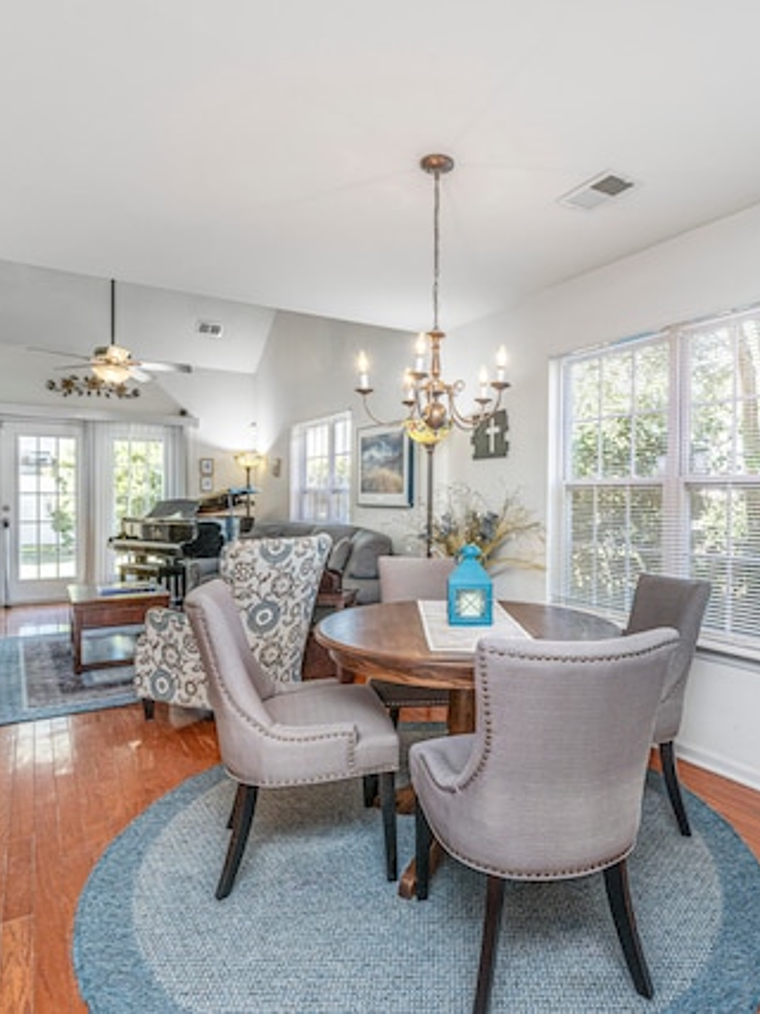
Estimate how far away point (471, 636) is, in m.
2.21
